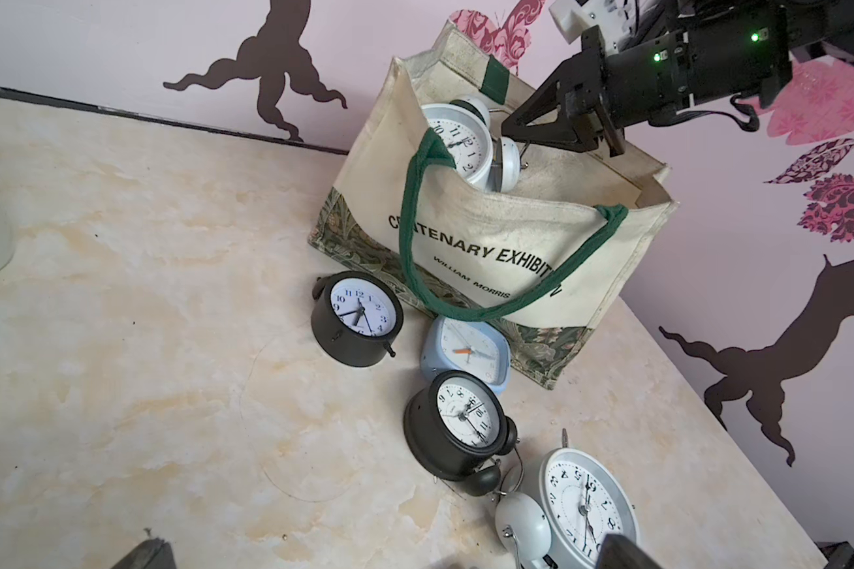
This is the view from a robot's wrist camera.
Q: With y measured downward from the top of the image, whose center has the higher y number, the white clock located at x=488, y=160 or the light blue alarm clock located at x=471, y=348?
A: the light blue alarm clock
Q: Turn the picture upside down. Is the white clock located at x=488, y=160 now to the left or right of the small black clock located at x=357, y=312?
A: left
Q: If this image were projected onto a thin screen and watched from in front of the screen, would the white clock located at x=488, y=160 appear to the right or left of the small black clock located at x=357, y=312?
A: right
